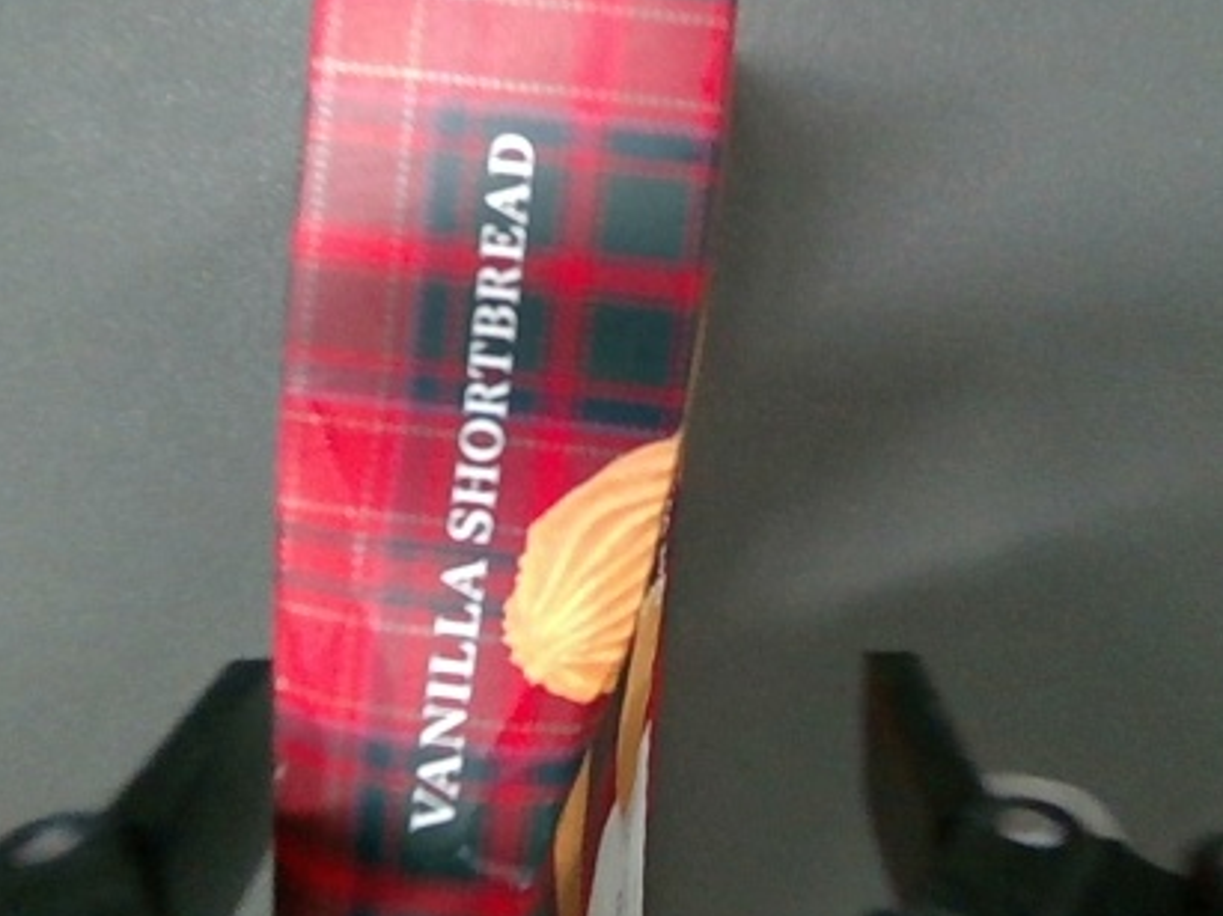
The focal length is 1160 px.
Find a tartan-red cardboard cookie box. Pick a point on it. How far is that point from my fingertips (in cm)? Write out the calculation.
Where the fingertips would meet: at (565, 676), depth ≈ 16.3 cm
Tartan-red cardboard cookie box: at (519, 55), depth ≈ 10.2 cm
Ahead = object depth - fingertip depth = 10.2 - 16.3 = -6.1 cm
Right of the fingertips ≈ 0.0 cm
Down from the fingertips ≈ -7.5 cm
Total distance = √(ahead² + right² + down²) = √((-6.1)² + 0.0² + (-7.5)²) = 9.7 cm
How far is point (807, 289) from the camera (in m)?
0.213
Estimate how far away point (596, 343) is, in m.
0.104
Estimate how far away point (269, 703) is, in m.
0.146
